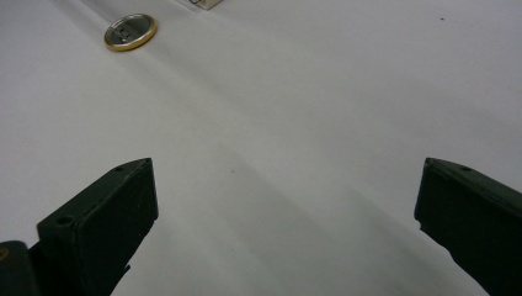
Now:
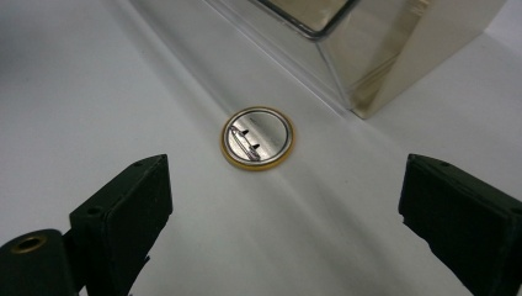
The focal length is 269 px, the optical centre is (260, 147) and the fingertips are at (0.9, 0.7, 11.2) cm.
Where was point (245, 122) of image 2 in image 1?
[122, 25]
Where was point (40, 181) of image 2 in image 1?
out of view
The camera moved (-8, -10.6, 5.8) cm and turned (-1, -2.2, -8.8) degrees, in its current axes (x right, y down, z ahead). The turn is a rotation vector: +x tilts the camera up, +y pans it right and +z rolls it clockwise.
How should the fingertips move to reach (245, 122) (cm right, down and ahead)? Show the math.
Match in image 1: (122, 25)
Lens distortion: small
Corrected for the turn = (122, 25) rotated by (1, 2.2, 8.8) degrees = (154, 3)
Disparity in y = 3 - 122 = -119 px
Pixels from centre = 3 - 147 = -144 px
Depth = (focal length * move down - pixels from centre * move ahead) / disparity = (269 * (-10.6) - (-144) * 5.8) / (-119) = (-2851.4 - (-835.2)) / (-119) = -2016.2 / (-119) = 16.9 cm
Right of the camera = (x - centre x) * depth / focal length = (245 - 260) * 16.9 / 269 = -0.9 cm
Down from the camera = (y - centre y) * depth / focal length = (122 - 147) * 16.9 / 269 = -1.6 cm
Offset = (right, down, depth) - fingertips = (-0.9, -1.6, 16.9) - (0.9, 0.7, 11.2) = (-1.8, -2.3, 5.7) cm
Between the fingers? no
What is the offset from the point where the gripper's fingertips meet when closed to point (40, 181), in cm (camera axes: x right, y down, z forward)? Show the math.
Match in image 1: out of view, so can't triangulate
Depth by eye ~ 15.7 cm
Right of the camera ~ -13.0 cm
Down from the camera ~ 2.0 cm
Offset = (right, down, depth) - fingertips = (-13.0, 2.0, 15.7) - (0.9, 0.7, 11.2) = (-13.9, 1.3, 4.5) cm
Between the fingers? no
